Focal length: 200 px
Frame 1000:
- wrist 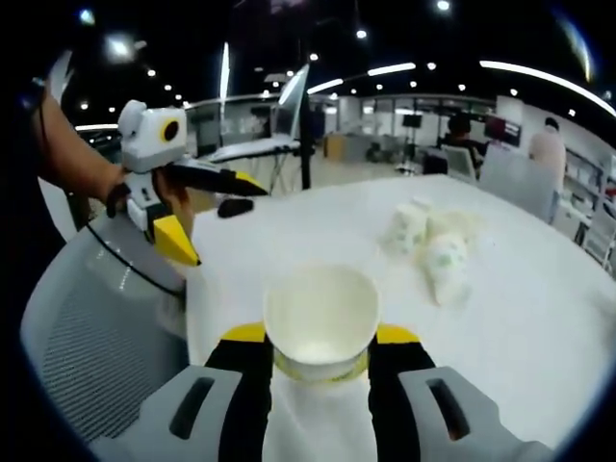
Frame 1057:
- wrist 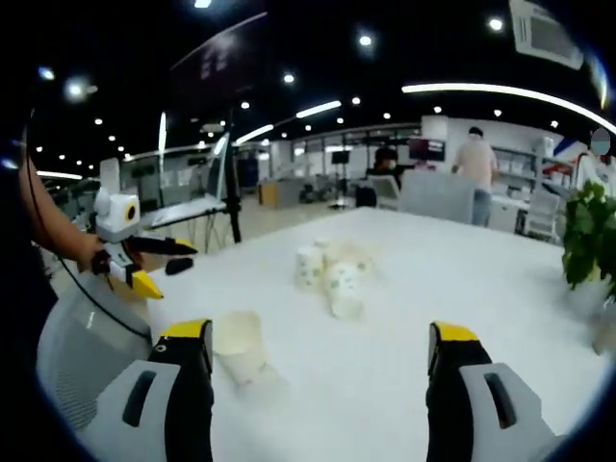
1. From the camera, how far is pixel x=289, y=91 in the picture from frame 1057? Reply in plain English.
It's about 3.49 metres away.
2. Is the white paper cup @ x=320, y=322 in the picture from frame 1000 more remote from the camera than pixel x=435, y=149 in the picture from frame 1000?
No.
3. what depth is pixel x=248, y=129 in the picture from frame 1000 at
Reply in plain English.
5.39 metres from the camera.
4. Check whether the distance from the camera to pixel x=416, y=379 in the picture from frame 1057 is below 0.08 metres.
No.
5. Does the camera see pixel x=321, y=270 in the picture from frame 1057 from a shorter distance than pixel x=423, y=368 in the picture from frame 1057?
No.
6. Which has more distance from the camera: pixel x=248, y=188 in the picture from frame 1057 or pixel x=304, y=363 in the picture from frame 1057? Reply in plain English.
Probably pixel x=248, y=188 in the picture from frame 1057.
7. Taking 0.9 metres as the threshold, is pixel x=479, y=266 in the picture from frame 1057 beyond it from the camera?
No.
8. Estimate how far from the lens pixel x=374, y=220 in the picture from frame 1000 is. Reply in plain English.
0.45 metres.
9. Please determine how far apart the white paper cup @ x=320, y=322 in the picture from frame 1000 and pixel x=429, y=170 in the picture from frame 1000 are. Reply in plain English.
~4.63 metres
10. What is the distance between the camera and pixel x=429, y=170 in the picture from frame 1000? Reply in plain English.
Somewhere near 3.78 metres.
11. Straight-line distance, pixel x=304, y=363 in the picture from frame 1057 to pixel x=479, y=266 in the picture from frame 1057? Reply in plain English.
My estimate is 0.54 metres.
